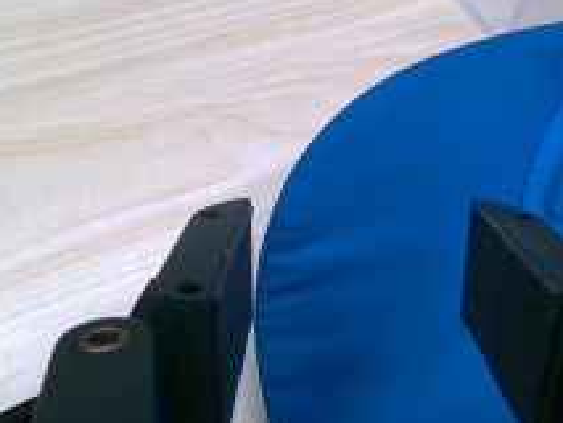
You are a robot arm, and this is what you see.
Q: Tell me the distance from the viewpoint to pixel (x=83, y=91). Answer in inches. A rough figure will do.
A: About 8 inches
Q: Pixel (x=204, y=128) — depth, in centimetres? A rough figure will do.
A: About 18 centimetres
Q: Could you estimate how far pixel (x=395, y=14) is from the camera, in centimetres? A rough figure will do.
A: About 22 centimetres
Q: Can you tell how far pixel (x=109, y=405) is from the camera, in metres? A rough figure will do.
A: About 0.06 metres
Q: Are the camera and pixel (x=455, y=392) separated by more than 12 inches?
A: No
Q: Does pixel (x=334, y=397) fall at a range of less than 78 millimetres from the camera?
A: No
